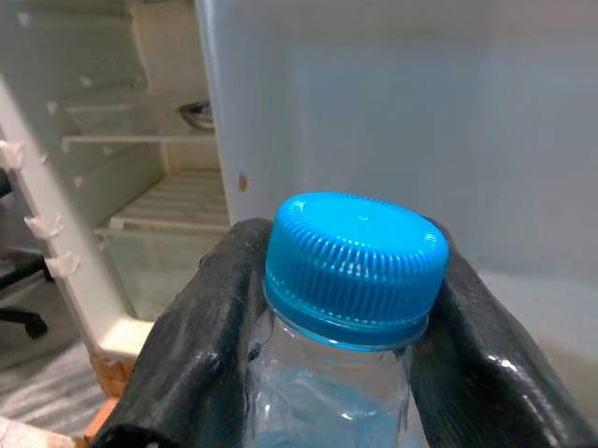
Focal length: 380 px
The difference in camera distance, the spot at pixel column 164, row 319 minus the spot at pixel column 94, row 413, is -84 centimeters.
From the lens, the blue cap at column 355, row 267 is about 6 centimeters away.
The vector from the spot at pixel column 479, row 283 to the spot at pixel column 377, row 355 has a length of 2 centimeters.
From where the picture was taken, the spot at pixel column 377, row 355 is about 7 centimeters away.
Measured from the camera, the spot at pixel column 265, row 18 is 27 centimeters away.
